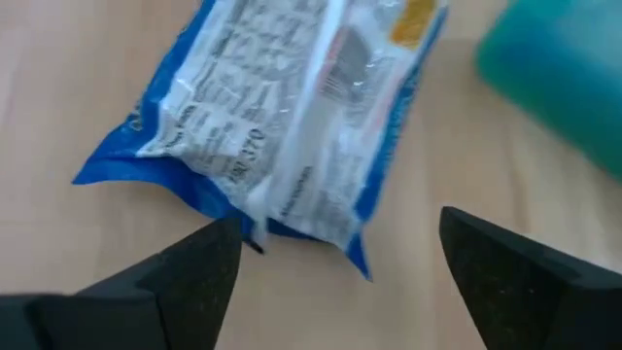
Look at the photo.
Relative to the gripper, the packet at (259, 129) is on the left.
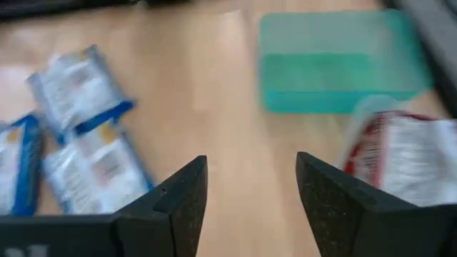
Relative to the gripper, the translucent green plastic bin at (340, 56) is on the right.
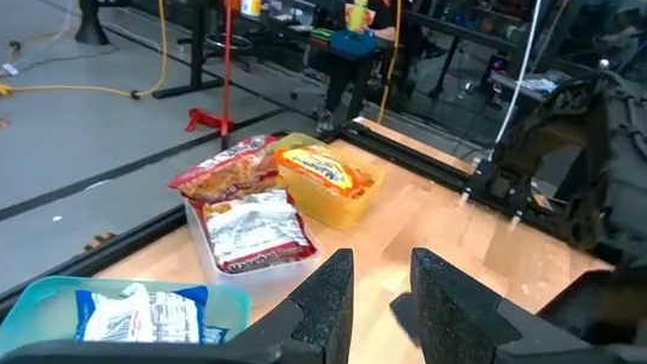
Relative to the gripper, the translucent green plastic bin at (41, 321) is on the left.
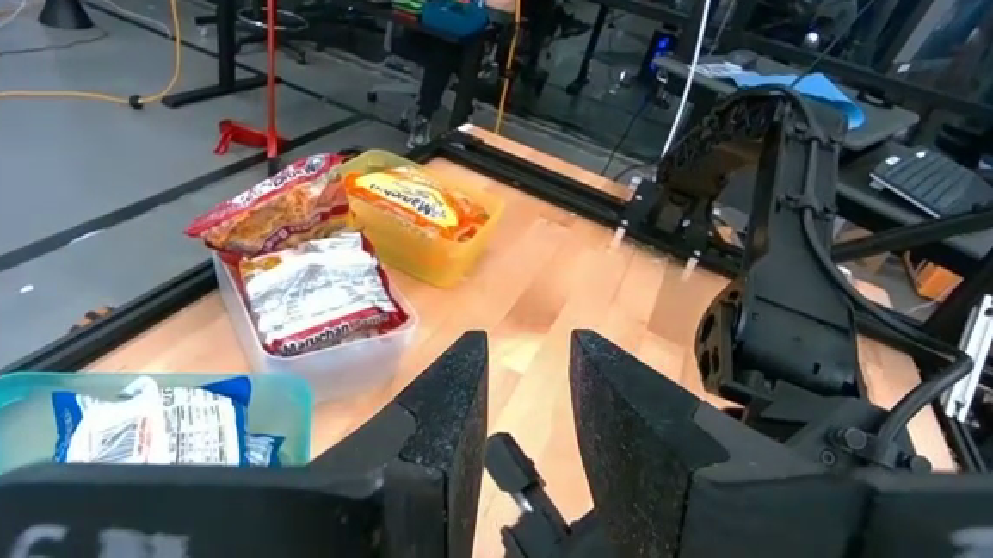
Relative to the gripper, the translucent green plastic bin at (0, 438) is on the left.
